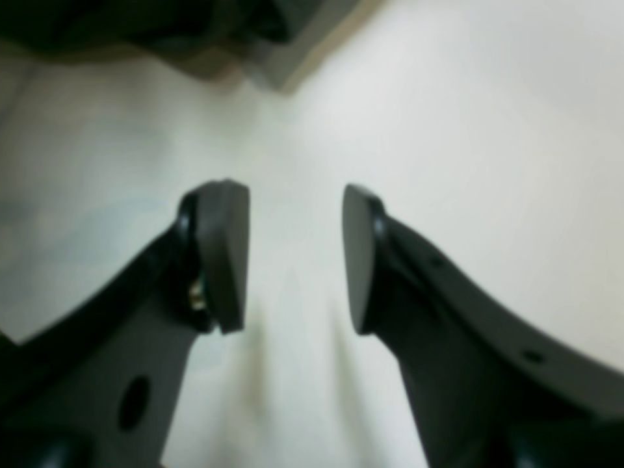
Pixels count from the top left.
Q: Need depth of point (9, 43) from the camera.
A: ~15.9 cm
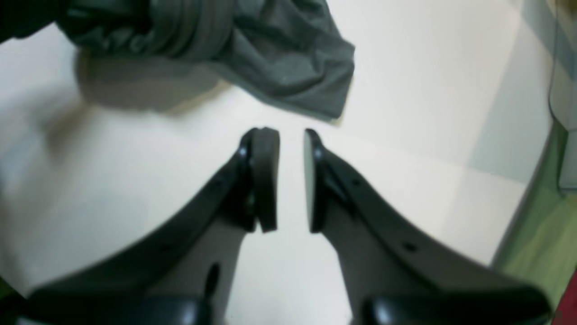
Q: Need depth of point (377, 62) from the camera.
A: ~30.7 cm
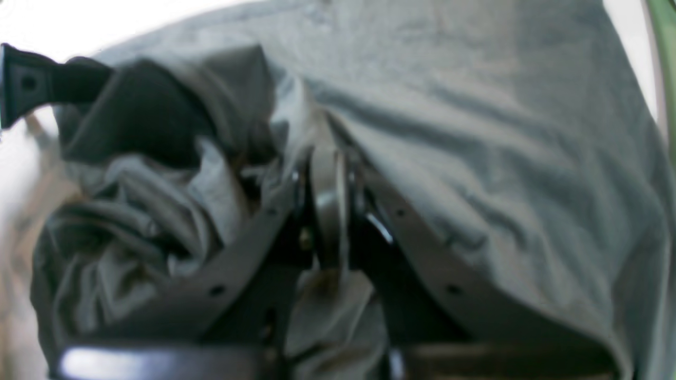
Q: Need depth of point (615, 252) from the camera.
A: ~16.6 cm
